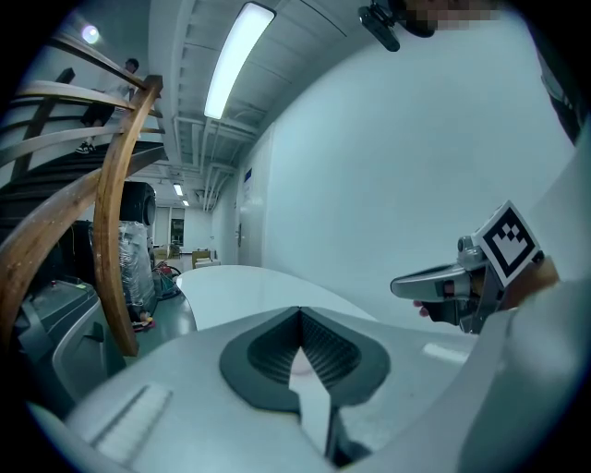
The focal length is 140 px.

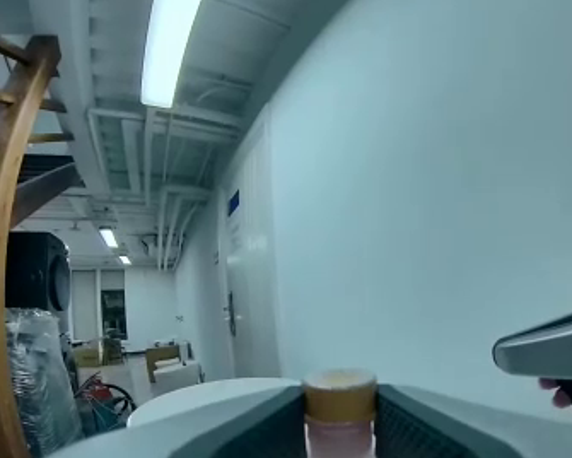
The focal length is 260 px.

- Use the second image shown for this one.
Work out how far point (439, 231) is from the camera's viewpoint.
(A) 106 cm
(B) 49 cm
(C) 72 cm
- B
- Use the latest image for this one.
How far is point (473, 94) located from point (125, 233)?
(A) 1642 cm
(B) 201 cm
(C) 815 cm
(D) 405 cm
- D
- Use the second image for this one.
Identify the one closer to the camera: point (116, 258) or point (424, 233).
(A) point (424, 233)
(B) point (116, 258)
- A
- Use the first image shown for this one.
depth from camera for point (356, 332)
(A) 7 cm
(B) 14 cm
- A
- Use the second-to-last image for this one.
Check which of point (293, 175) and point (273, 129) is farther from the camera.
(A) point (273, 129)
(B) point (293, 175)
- A
